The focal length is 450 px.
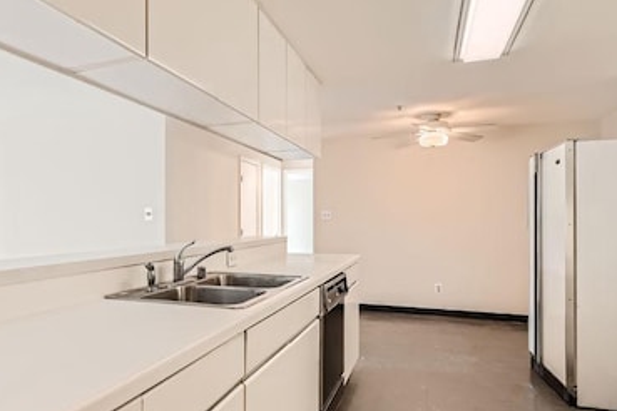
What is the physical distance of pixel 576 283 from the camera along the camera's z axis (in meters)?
3.26

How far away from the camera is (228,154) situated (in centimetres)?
426

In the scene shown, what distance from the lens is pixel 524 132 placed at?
5.83 metres

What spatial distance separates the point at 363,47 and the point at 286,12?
0.74 meters

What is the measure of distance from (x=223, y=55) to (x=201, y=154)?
1950 millimetres

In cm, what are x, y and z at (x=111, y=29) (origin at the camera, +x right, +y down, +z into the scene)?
(-61, -54, 135)

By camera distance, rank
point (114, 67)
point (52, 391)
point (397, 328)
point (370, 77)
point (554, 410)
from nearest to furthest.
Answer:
1. point (52, 391)
2. point (114, 67)
3. point (554, 410)
4. point (370, 77)
5. point (397, 328)

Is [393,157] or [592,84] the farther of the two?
[393,157]

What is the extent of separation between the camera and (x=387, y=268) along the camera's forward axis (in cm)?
618

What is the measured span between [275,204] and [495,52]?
10.2 ft

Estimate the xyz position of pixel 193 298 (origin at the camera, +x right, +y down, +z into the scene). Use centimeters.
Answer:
(-54, 43, 202)

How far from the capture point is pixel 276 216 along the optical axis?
5.65 metres

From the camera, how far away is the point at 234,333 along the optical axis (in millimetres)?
1269

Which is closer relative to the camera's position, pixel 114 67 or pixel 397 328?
pixel 114 67

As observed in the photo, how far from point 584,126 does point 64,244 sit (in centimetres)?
593

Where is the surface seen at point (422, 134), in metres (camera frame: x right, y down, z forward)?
(1.18, -0.75, 5.00)

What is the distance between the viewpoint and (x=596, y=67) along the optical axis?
371cm

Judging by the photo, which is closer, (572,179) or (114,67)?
(114,67)

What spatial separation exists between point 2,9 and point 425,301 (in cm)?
573

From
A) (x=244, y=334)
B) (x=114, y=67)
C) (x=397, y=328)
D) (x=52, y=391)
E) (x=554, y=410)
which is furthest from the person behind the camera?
(x=397, y=328)

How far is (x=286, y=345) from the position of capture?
1785 millimetres

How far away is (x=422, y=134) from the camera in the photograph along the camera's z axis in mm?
5001

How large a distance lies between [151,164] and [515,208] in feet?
14.5
